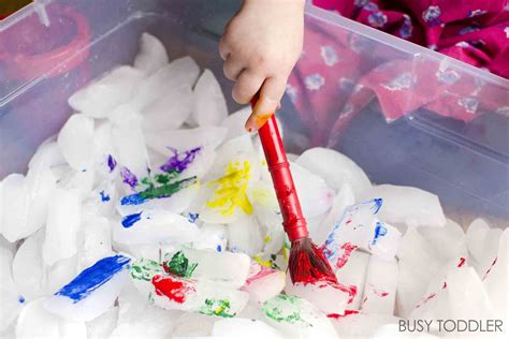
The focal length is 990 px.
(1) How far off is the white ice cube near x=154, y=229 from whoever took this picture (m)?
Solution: roughly 0.678 m
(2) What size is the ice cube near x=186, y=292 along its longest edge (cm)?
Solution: roughly 7.4 cm
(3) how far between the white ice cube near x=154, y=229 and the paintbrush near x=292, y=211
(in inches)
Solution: roughly 3.8 in
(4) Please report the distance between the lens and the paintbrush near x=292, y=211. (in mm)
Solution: roughly 654 mm
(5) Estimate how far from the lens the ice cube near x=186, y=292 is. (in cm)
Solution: roughly 63.1 cm
